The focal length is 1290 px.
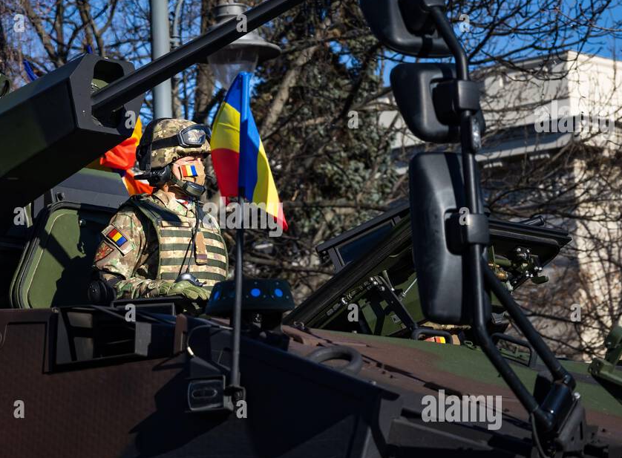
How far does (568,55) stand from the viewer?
14561 millimetres

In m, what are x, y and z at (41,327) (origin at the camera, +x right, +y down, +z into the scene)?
(-0.79, 0.29, 3.73)

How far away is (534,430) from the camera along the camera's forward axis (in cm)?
315

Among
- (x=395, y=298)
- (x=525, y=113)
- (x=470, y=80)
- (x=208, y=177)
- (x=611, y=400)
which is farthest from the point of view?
(x=525, y=113)

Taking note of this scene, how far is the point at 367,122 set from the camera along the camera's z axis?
1610 cm

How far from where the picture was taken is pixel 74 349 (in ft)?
12.0

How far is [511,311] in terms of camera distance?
3.14m

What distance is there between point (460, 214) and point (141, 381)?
1066 millimetres

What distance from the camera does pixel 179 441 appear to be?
11.3ft

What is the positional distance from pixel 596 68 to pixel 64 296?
13155 millimetres

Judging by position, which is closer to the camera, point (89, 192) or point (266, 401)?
point (266, 401)

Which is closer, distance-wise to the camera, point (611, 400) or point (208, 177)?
point (611, 400)

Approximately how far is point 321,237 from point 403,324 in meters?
8.89

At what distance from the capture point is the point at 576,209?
13815 mm

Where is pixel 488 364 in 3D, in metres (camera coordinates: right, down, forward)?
(0.62, 0.48, 4.57)

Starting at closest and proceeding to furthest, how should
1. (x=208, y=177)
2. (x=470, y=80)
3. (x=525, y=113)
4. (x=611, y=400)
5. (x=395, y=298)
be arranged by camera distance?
1. (x=470, y=80)
2. (x=611, y=400)
3. (x=395, y=298)
4. (x=208, y=177)
5. (x=525, y=113)

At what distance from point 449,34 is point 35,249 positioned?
2.36 metres

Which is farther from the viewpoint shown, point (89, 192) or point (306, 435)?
point (89, 192)

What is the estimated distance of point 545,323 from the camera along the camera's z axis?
18132 mm

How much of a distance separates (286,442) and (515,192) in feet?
35.3

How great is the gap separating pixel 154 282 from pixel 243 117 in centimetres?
133

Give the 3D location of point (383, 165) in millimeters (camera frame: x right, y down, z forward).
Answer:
(950, -830, 17014)

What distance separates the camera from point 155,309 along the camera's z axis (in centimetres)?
382
